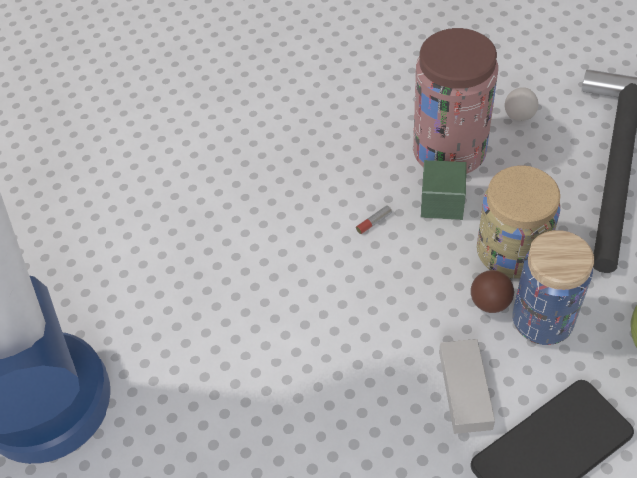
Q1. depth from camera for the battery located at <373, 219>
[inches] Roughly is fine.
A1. 36 in.

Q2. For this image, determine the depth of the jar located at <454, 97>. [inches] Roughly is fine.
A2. 33 in.

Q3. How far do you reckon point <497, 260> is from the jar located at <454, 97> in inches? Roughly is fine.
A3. 7 in.

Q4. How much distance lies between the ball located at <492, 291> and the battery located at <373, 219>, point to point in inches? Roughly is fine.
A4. 6 in.

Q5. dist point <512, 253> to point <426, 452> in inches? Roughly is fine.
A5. 8 in.

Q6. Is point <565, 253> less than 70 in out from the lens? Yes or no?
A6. Yes.

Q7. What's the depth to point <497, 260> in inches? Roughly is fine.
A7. 33 in.

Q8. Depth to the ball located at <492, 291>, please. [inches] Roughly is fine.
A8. 32 in.

